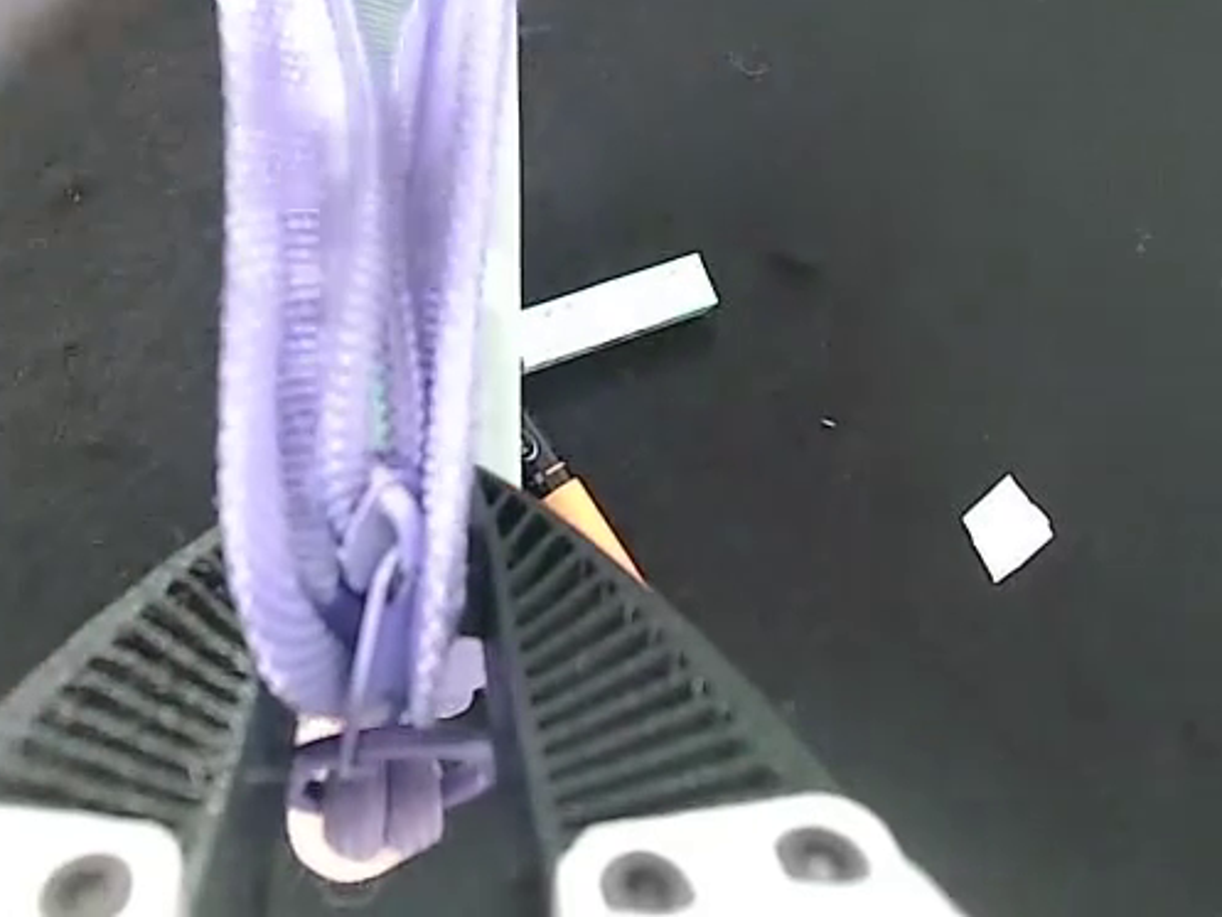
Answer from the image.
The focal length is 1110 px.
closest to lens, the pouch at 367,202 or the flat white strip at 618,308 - the pouch
